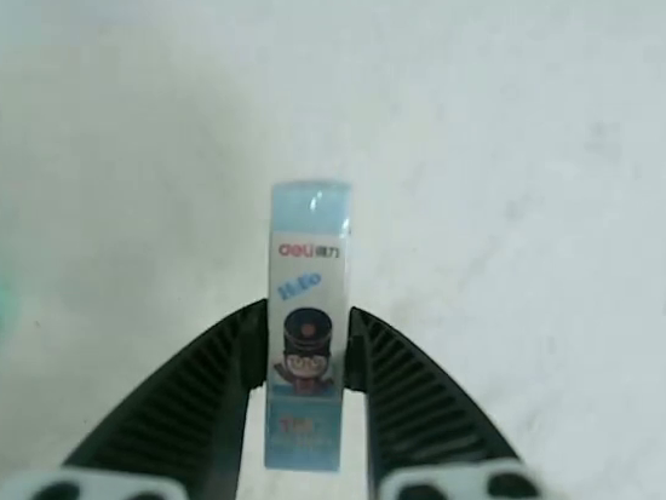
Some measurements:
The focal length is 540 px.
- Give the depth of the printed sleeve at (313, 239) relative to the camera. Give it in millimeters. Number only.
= 123
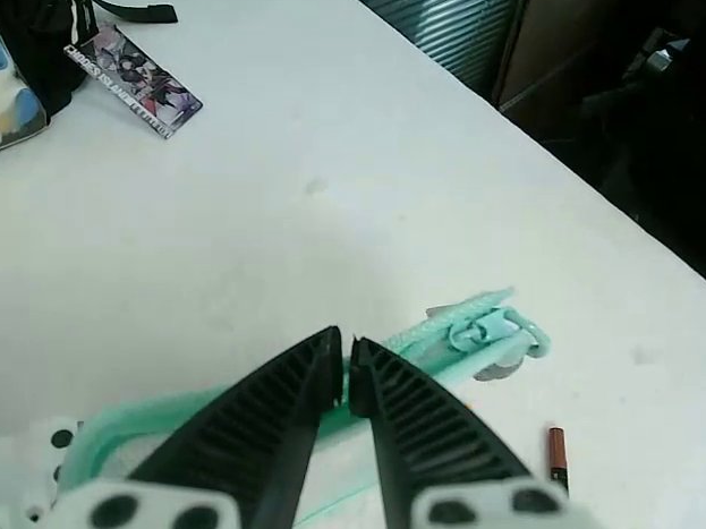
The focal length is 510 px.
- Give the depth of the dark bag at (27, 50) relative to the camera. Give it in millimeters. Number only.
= 353
